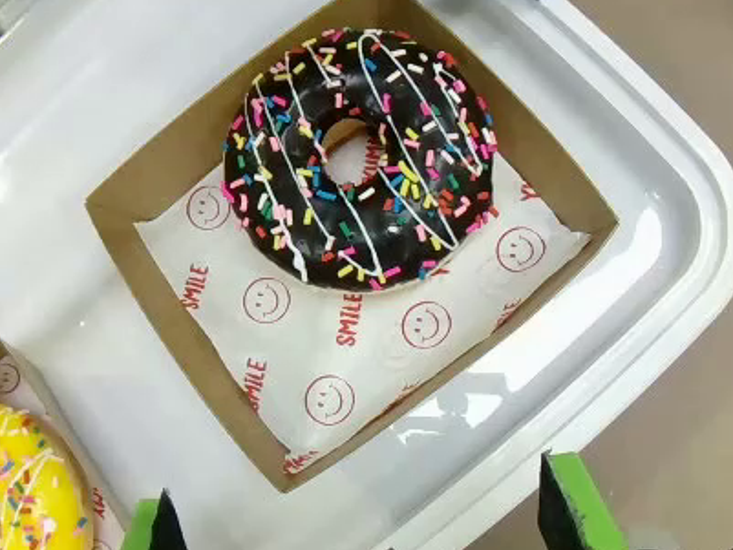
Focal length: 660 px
point column 198, row 276 camera range: 23.7 cm
point column 562, row 222 depth estimate: 22.5 cm
closer one (point column 653, row 163, point column 185, row 22): point column 653, row 163
point column 382, row 123 depth from viewpoint: 21.5 cm
sensor-to-chocolate sprinkle donut near column 359, row 159 distance: 22.6 cm
